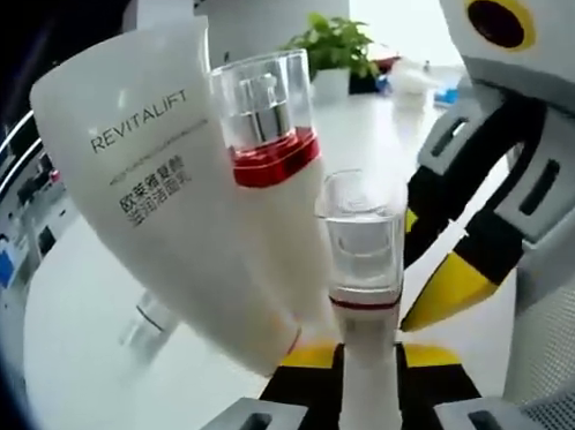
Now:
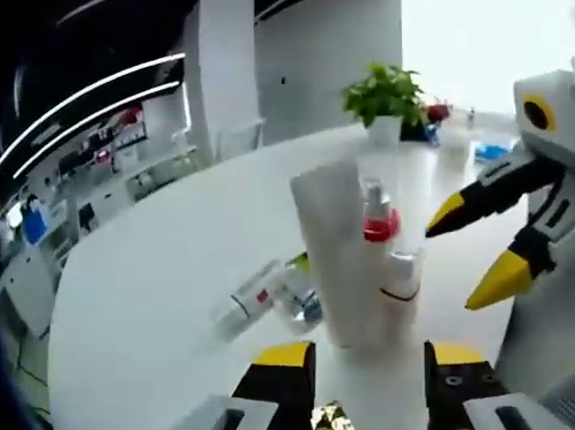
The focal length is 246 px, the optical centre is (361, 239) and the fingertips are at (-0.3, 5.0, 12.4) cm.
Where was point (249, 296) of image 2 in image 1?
[154, 304]
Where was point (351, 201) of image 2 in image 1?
[188, 97]
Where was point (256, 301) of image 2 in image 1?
[165, 309]
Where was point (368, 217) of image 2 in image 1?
[246, 144]
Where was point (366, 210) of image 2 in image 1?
[234, 125]
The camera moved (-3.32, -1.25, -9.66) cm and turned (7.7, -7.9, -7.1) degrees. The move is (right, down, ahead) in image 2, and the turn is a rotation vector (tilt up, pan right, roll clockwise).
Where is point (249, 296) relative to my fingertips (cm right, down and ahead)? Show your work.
In image 1: (154, 304)
Lens distortion: too large to triangulate
Estimated depth: about 26.3 cm
Right of the camera: about -13.3 cm
Down from the camera: about 6.8 cm
From the fingertips = (right, down, depth) - fingertips = (-13.3, 6.8, 26.3) - (-0.3, 5.0, 12.4) = (-13.0, 1.8, 13.9) cm
Would closing now pinch that exact spot? no
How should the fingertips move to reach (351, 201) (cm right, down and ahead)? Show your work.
In image 1: (188, 97)
Lens distortion: too large to triangulate
Estimated depth: about 15.2 cm
Right of the camera = (x - centre x) * depth / focal length = (351 - 361) * 15.2 / 246 = -0.6 cm
Down from the camera = (y - centre y) * depth / focal length = (201 - 239) * 15.2 / 246 = -2.3 cm
From the fingertips = (right, down, depth) - fingertips = (-0.6, -2.3, 15.2) - (-0.3, 5.0, 12.4) = (-0.3, -7.3, 2.8) cm
Would closing now pinch that exact spot? no
